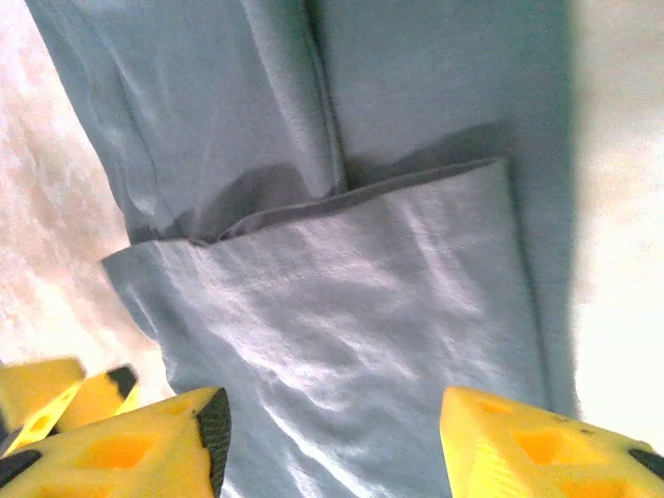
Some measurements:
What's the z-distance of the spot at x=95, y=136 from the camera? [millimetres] 247 mm
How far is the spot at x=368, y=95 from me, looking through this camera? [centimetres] 14.8 cm
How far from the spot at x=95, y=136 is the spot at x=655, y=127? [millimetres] 272 mm
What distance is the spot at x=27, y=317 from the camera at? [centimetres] 43.7 cm
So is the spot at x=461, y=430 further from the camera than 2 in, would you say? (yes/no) yes
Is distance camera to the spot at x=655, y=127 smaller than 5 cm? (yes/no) no
